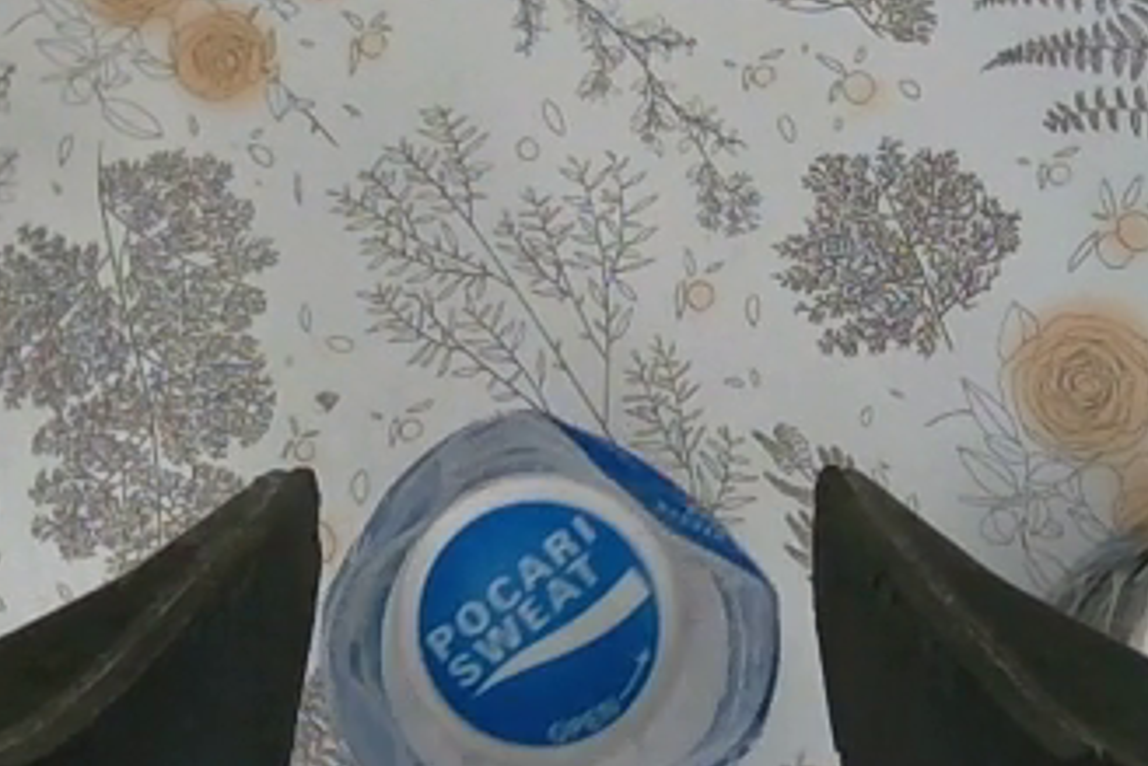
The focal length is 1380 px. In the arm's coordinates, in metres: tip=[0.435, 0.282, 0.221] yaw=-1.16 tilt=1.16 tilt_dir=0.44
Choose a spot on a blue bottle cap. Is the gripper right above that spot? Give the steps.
Blue bottle cap: at (530, 610)
Spot straight below the gripper: (562, 503)
Offset right in the picture ≈ -0.003 m
Offset up in the picture ≈ -0.012 m
Picture right, in the arm's axes = (cos(yaw), sin(yaw)) = (cos(-1.16), sin(-1.16)) = (0.399, -0.917)
Picture up, in the arm's axes = (-sin(yaw), cos(yaw)) = (0.917, 0.399)
Move = offset right * picture right + offset up * picture up = -0.003 * (0.399, -0.917) + (-0.012) * (0.917, 0.399) = (-0.012, -0.002) m
Goal = tip + move = (0.435, 0.282) + (-0.012, -0.002) = (0.423, 0.280) m
Length of the move = sqrt((-0.012)^2 + (-0.002)^2) = 0.012 m
Lined up (within 0.02 m)? 0.012 < 0.02, so yes
